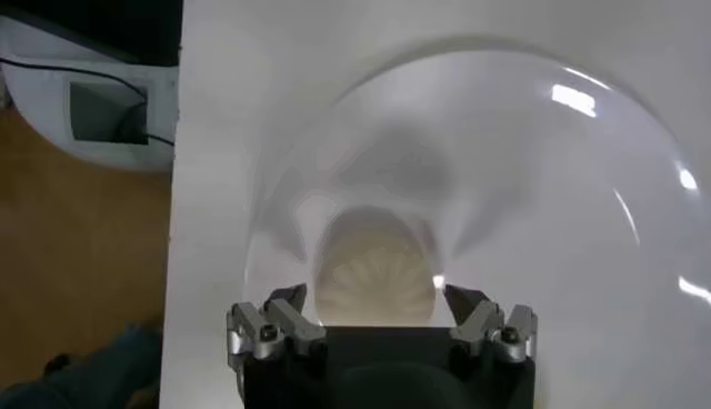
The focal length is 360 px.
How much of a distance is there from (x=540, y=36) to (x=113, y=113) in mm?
855

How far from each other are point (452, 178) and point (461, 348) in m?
0.133

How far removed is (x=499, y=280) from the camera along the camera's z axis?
0.853ft

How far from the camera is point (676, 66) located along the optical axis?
0.257 m

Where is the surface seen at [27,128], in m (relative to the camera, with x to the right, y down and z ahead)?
(-0.948, -0.221, 1.029)

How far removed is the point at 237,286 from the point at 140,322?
0.982 meters

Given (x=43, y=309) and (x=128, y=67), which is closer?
(x=128, y=67)

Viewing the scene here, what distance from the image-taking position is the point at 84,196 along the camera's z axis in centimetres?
103.1

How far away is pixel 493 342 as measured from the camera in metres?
0.155

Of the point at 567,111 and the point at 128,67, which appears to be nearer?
the point at 567,111

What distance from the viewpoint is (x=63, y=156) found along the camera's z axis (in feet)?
3.371

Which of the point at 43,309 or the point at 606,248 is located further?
the point at 43,309

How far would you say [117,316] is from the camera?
1.035 m

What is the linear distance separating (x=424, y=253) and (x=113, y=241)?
107.9 centimetres

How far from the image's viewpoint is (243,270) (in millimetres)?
262

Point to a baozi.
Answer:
[376, 267]

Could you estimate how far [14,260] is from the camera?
1.037 meters

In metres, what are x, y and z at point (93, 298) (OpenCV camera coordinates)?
(-0.764, 0.265, 1.036)
